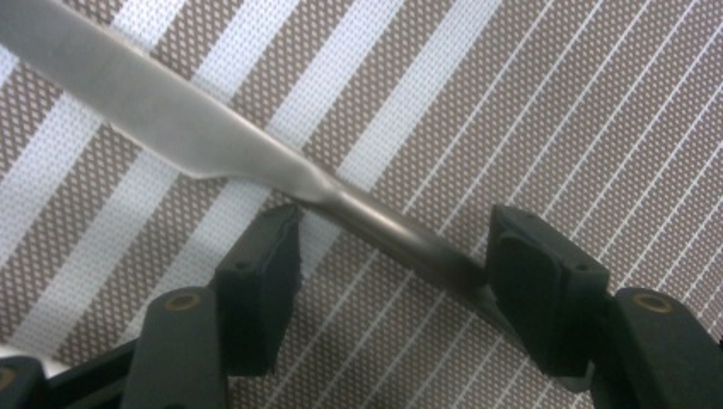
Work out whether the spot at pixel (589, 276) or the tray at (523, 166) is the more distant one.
No tray in view, so I can't say.
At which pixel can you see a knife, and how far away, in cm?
(212, 145), 10 cm
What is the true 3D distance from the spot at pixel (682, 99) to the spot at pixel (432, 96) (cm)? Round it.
roughly 9 cm
